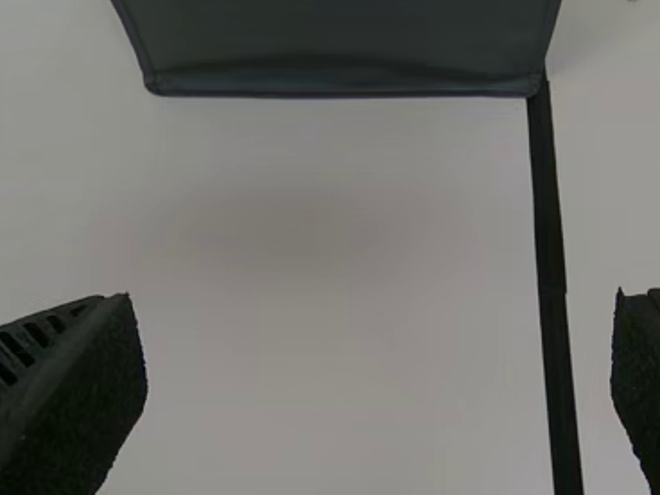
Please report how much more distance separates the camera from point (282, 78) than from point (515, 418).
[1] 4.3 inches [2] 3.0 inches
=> [1] 4.3 inches
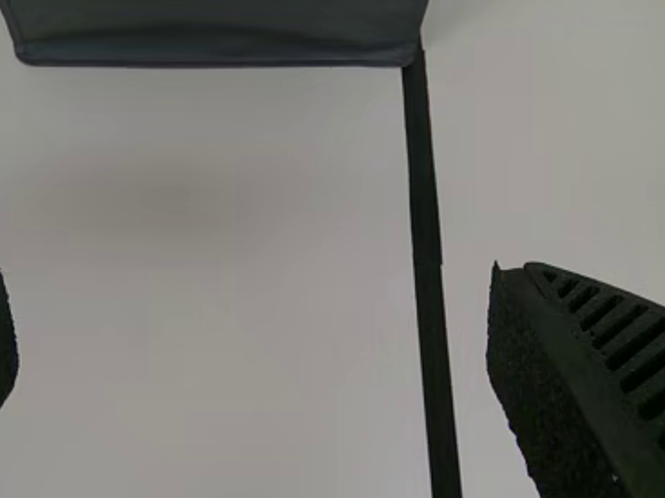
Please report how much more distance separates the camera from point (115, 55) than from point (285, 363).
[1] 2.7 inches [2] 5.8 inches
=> [1] 2.7 inches
